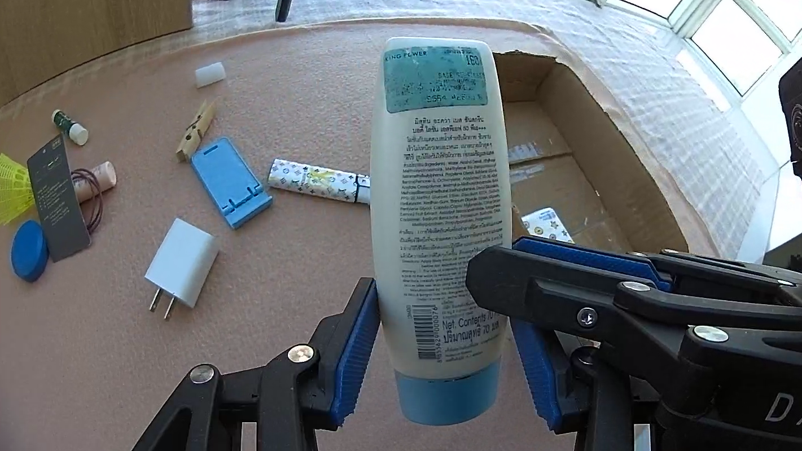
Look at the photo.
Which side of the white charger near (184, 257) would you tap to send it toward the middle of the picture, right or left?
=> left
Which way would you flick the white charger, right or left from the camera's view, to shrink its gap to the blue cap near (426, 399)?
=> right
If y increases upward from the bottom of the image, is the y of the lotion bottle near (438, 132) minus the y of the blue cap near (426, 399) positive or negative?
=> positive
Which of the blue cap near (426, 399) or the white charger could a straight wire from the camera reach using the shorter length?
=> the blue cap
If you slide a card upward over the picture from the bottom, which of the blue cap near (426, 399) or the lotion bottle near (438, 132) disappears sooner?
=> the blue cap
